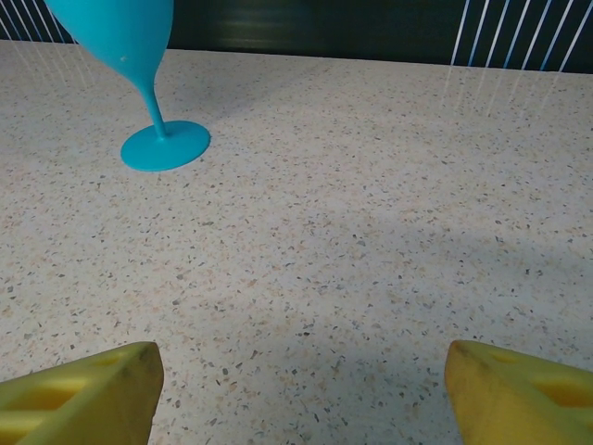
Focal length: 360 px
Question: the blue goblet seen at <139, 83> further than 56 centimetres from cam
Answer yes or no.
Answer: no

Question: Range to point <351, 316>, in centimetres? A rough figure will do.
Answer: 19 centimetres

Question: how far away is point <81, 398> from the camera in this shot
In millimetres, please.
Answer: 65 millimetres

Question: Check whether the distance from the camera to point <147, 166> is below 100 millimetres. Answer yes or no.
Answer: no

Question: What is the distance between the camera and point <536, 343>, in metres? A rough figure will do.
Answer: 0.17 metres

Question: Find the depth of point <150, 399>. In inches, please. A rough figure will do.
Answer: 3 inches

